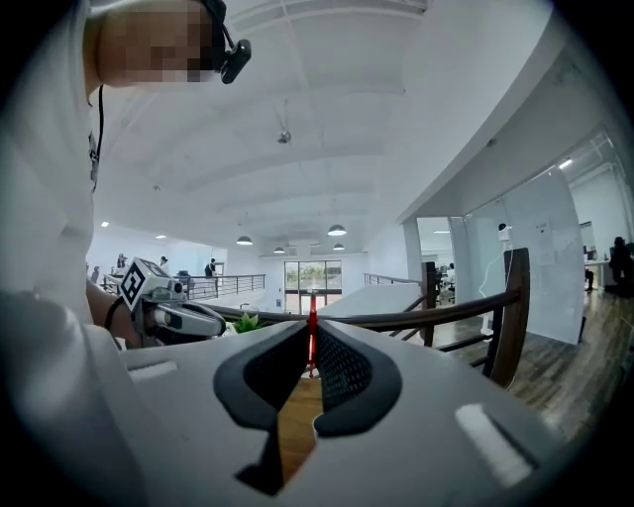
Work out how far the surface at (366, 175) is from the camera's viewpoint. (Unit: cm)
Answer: That's 291.5 cm.
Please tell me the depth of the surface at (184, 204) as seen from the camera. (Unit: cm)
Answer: Around 314.3 cm.
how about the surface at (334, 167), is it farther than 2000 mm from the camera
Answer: Yep
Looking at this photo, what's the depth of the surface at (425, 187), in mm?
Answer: It's 1273 mm away.
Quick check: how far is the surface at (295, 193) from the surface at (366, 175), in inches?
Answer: Roughly 66.2 in in a straight line.
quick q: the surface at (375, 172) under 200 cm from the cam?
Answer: Nope
